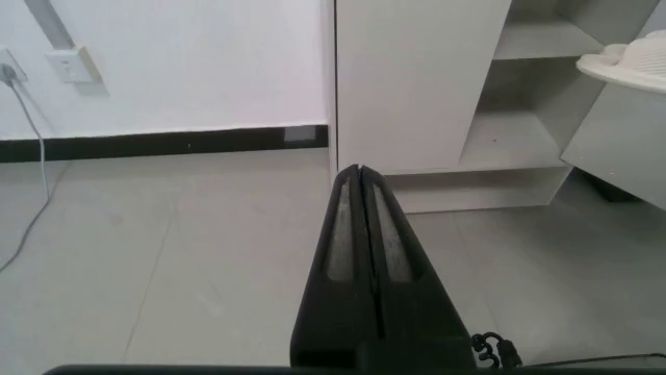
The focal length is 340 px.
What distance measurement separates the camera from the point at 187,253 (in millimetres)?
723

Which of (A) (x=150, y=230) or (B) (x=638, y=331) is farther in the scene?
(A) (x=150, y=230)

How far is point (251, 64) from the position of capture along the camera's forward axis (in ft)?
2.552

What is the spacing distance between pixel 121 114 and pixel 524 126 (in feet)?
3.162

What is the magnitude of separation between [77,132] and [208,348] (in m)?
0.671

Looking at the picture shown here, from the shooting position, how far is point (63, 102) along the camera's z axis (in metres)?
0.810

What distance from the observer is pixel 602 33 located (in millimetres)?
580

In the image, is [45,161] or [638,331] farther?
[45,161]

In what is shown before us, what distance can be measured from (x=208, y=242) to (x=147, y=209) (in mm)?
193

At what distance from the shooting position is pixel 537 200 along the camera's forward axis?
2.586ft

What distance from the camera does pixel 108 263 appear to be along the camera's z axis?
0.711 metres

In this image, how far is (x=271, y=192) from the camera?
33.14 inches

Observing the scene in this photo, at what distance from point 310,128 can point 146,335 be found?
587 mm

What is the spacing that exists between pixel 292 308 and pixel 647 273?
2.355 feet

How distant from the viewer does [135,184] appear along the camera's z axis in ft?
2.819

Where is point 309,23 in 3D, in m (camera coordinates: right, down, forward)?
(-0.047, -0.359, 0.720)

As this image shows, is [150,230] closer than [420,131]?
No

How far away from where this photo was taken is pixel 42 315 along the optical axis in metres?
0.640

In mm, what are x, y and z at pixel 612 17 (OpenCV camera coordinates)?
(466, -291, 559)

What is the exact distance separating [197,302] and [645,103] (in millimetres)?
856

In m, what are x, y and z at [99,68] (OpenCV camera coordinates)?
(-0.523, -0.280, 0.760)
